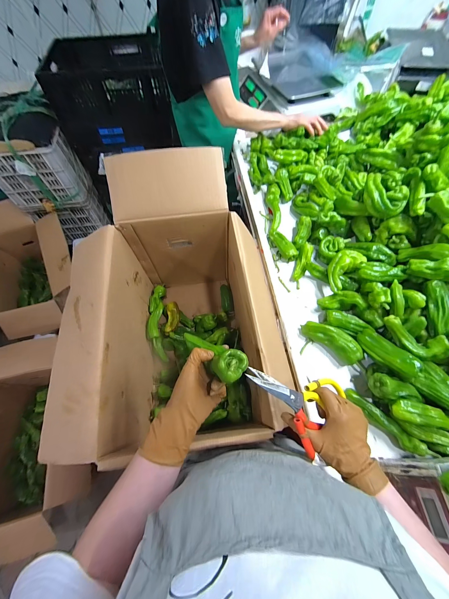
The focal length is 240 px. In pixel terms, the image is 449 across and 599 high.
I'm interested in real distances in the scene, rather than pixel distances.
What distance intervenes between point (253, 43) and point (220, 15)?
0.310 metres

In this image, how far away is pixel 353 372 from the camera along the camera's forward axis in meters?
0.550

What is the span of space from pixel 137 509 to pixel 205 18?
966 mm

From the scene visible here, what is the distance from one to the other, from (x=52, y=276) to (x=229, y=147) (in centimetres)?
101.8

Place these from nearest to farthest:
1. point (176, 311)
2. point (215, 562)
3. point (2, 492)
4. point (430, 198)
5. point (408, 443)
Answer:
1. point (215, 562)
2. point (408, 443)
3. point (430, 198)
4. point (176, 311)
5. point (2, 492)

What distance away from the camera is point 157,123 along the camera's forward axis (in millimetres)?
1004

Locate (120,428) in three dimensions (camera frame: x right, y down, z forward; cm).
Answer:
(-20.5, 25.4, 46.3)

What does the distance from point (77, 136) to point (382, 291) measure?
1.310 metres

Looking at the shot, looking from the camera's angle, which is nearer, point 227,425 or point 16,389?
point 227,425

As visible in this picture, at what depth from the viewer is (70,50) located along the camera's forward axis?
102.2 centimetres

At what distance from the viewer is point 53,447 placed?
0.404m

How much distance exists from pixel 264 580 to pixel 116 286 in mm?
517

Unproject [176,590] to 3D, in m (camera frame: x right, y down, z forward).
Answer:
(-0.036, 0.217, 0.175)

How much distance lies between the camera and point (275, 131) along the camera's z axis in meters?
0.864

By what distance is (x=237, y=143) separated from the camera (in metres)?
0.867

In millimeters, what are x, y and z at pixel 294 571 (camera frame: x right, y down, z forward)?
(55, 214, 185)

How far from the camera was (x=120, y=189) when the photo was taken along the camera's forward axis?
1.808ft

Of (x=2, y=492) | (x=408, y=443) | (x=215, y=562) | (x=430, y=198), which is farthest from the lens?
(x=2, y=492)

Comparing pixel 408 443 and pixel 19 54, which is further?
pixel 19 54

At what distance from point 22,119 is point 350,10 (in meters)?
1.390

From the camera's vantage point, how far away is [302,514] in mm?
224

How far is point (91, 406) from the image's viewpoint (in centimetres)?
40.2

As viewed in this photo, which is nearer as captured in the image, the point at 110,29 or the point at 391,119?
the point at 391,119
